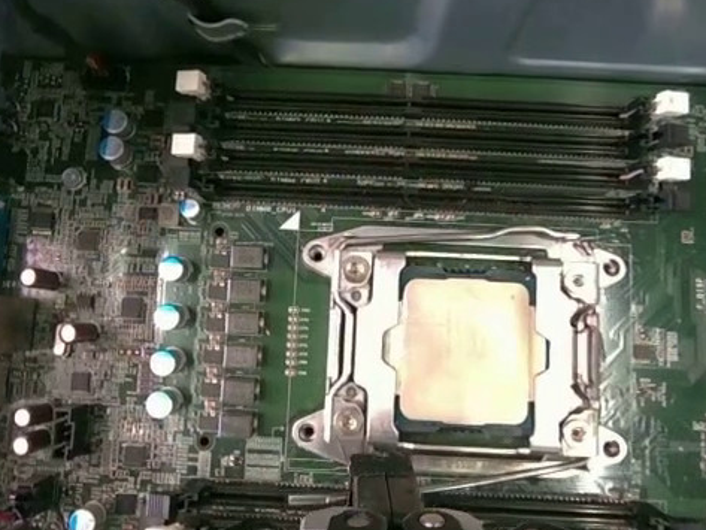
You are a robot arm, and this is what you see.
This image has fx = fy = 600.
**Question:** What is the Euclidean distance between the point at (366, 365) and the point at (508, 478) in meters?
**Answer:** It comes to 0.055 m.

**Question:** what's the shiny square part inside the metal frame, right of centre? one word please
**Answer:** processor

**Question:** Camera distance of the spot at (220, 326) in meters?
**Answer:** Approximately 0.187 m.

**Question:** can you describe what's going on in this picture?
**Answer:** it's a view from above of a green circuit board with a processor sitting in a metal socket frame. there are long dark memory slots above it and rows of small round capacitors on the left. the dark tip of a gripper pokes in at the bottom.

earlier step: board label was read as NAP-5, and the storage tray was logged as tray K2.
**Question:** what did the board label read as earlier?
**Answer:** the board label was read as NAP-5.

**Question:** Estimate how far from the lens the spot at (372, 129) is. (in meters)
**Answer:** About 0.190 m from the camera.

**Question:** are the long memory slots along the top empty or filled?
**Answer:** they look empty

